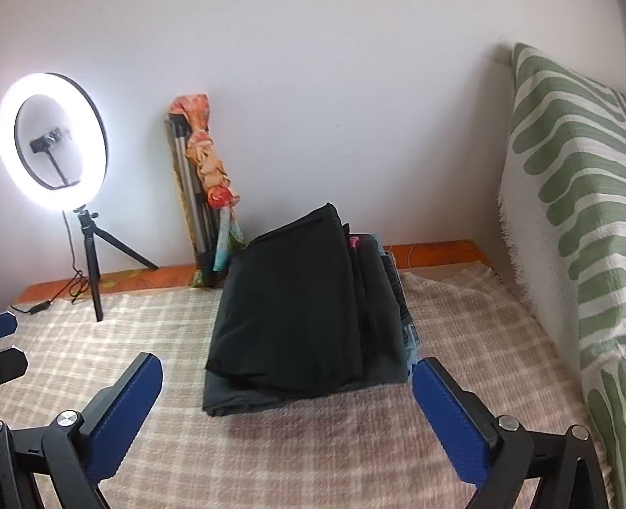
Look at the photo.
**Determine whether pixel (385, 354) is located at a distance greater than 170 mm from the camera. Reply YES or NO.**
YES

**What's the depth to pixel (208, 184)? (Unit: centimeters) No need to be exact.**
42 cm

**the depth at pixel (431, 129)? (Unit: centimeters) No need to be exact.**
46 cm

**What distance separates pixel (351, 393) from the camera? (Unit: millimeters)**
331 mm

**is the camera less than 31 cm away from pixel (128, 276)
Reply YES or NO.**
NO

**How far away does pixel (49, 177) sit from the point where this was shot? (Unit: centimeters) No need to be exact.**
38 cm

